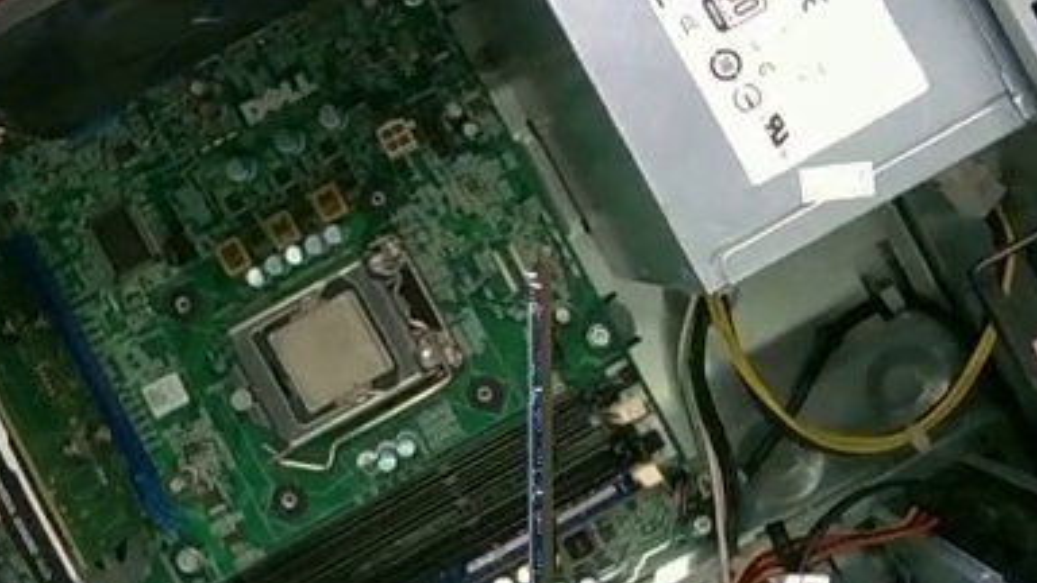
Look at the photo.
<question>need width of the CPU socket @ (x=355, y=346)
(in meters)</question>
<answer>0.067</answer>
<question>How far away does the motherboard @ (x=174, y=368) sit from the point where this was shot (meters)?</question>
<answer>0.360</answer>
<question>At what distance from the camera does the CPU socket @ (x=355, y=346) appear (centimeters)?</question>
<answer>35.5</answer>
